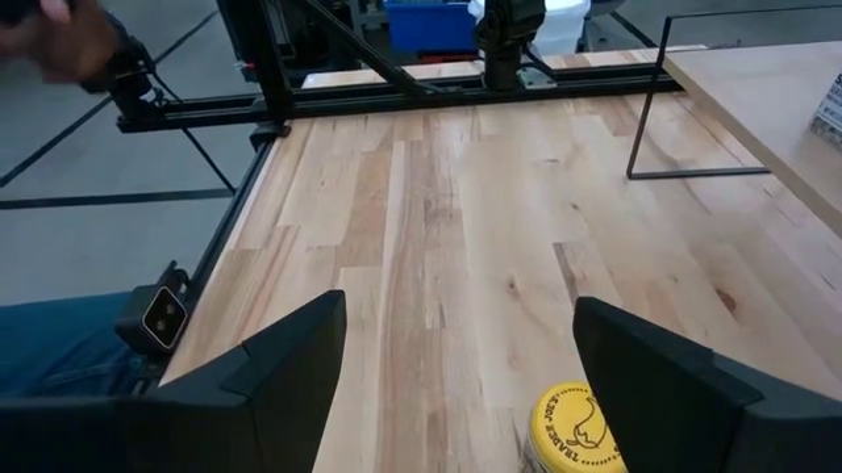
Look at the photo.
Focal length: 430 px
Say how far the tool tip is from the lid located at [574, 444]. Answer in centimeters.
Something like 13.0 centimeters.

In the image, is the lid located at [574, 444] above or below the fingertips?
In the image, the lid located at [574, 444] is below the fingertips.

